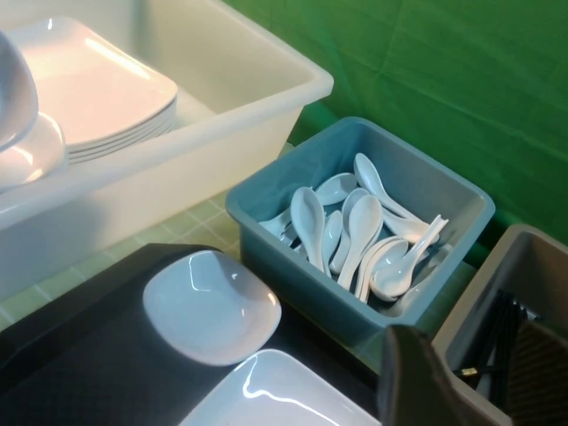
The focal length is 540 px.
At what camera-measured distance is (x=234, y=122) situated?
539 millimetres

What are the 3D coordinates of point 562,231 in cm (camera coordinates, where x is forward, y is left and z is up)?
(63.8, -32.6, -2.2)

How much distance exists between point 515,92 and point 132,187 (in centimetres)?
42.8

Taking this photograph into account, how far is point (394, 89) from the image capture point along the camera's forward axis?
70.7cm

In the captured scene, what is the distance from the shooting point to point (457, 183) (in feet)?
2.111

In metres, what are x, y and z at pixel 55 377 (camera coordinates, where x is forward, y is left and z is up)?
(0.454, 0.195, -0.141)

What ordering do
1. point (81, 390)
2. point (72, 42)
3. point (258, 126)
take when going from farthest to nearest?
point (72, 42), point (258, 126), point (81, 390)

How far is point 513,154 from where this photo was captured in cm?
63.8

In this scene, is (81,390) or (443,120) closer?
(81,390)

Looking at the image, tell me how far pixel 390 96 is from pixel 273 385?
0.414 metres

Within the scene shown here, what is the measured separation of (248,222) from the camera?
1.706ft

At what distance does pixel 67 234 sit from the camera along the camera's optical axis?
1.606 ft

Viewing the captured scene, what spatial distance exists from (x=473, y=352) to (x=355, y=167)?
26.1 centimetres

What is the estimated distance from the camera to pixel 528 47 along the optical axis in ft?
1.905

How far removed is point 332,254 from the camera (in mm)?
602

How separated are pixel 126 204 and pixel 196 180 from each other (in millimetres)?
89

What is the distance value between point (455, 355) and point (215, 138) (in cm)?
31.1

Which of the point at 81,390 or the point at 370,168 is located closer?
the point at 81,390

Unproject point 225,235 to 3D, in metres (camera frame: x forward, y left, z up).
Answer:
(0.612, 0.067, -0.026)

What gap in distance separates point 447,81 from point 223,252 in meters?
0.340

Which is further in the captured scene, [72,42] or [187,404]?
[72,42]

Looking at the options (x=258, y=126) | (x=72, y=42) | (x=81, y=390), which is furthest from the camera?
(x=72, y=42)

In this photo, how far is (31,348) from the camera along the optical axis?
46.2cm
